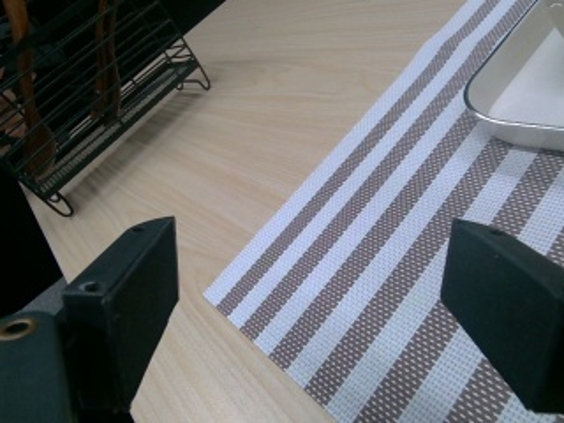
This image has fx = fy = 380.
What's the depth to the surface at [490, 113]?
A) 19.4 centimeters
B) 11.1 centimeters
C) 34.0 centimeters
A
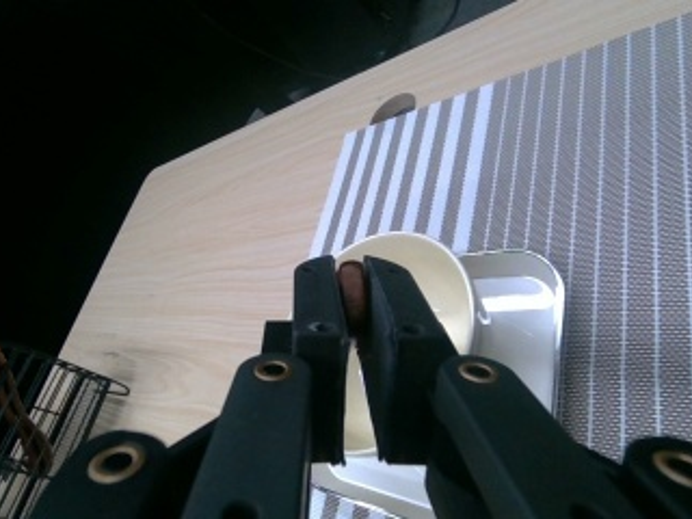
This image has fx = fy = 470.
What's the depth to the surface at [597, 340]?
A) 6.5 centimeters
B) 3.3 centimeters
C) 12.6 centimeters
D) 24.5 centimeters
D
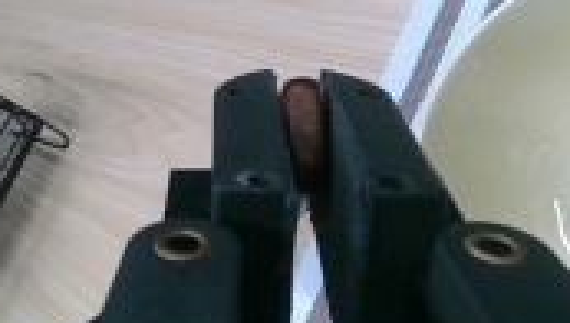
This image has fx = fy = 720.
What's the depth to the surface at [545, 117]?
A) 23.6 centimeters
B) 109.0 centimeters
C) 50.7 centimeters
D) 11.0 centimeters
A
